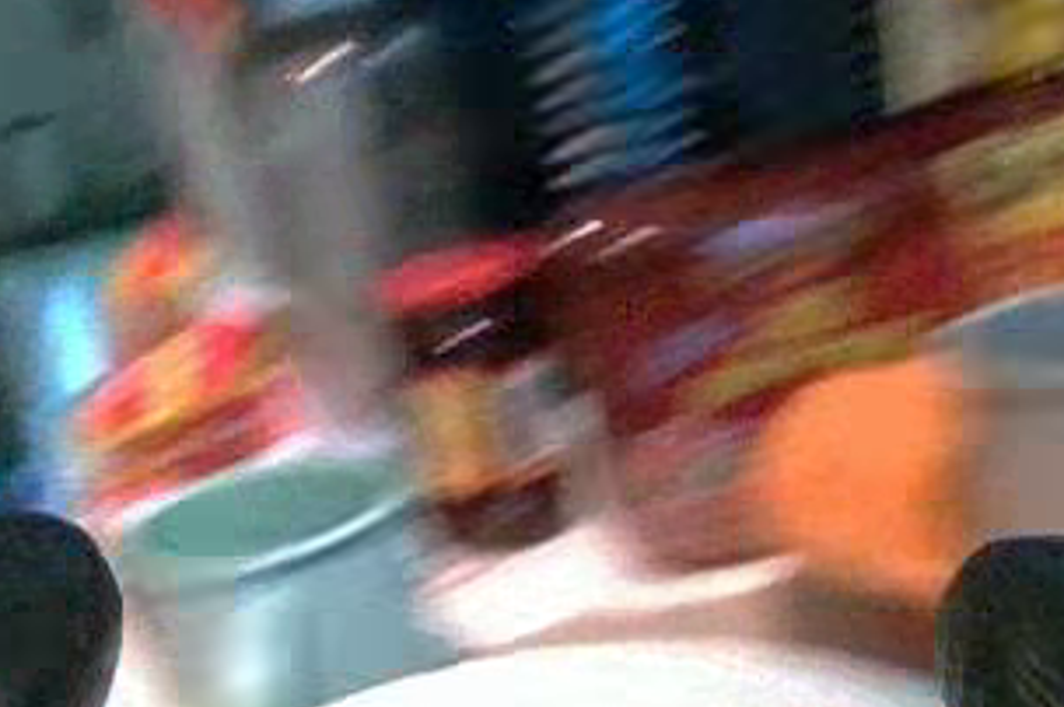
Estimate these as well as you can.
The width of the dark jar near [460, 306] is 2.1 inches.
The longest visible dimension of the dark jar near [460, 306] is 4.3 inches.
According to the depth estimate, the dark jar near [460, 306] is 19.7 inches from the camera.
